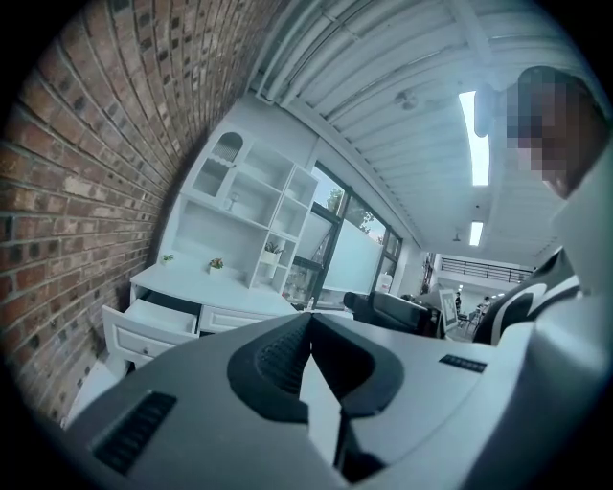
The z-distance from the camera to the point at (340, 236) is 95.7 in.
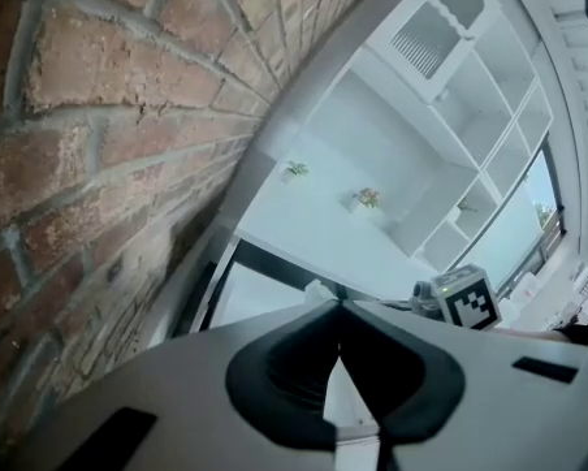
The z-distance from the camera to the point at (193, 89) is 7.0 in.
